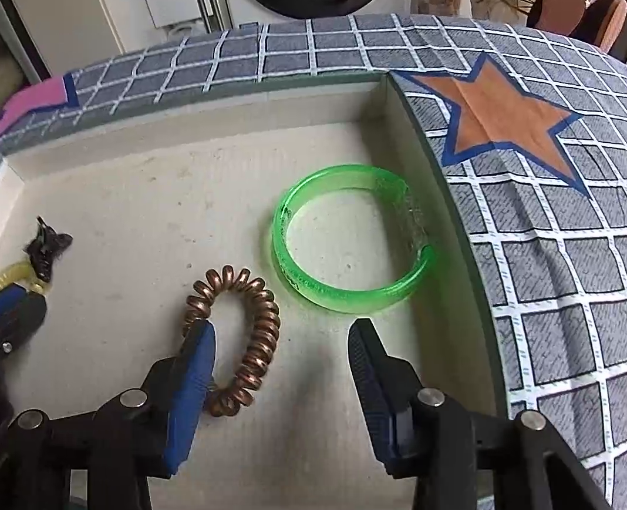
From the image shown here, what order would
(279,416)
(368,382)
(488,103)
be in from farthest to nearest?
1. (488,103)
2. (279,416)
3. (368,382)

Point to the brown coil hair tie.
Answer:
[245, 337]

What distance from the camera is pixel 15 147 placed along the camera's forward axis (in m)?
0.195

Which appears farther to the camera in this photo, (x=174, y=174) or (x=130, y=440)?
(x=174, y=174)

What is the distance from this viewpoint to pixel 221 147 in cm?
20.8

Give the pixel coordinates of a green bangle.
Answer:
(348,242)

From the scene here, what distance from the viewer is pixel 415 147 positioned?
0.164 metres

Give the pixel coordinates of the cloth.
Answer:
(612,278)

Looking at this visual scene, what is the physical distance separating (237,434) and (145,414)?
65 mm

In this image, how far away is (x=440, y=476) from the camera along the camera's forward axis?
5.6 centimetres

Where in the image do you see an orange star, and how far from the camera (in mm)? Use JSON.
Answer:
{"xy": [501, 119], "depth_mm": 213}

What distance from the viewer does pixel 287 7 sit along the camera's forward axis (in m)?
0.937

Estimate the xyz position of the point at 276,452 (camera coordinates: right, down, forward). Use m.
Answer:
(-0.013, 0.075, 0.122)

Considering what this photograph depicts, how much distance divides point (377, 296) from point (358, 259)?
28mm

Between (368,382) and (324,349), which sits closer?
(368,382)

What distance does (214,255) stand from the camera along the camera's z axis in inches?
6.62

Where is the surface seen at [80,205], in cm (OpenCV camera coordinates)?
(-14.8, -3.1, 19.4)

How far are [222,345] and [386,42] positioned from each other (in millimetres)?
277

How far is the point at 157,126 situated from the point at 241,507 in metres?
0.211

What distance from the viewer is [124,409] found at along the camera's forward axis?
0.069 metres

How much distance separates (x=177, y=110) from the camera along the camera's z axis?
0.638 feet
